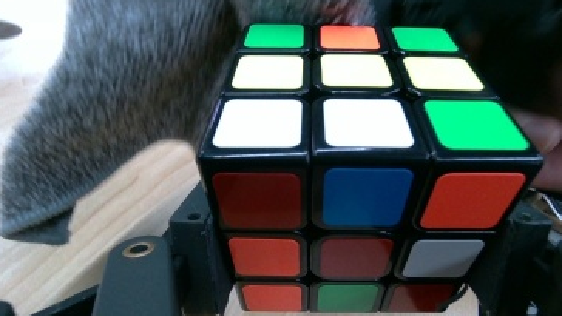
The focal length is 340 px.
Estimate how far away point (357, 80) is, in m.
0.077
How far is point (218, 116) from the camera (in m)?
0.069
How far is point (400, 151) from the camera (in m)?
0.062
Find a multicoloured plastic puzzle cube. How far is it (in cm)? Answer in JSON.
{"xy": [369, 159], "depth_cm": 6.2}
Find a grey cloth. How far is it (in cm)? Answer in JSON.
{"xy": [162, 59], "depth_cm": 12.1}
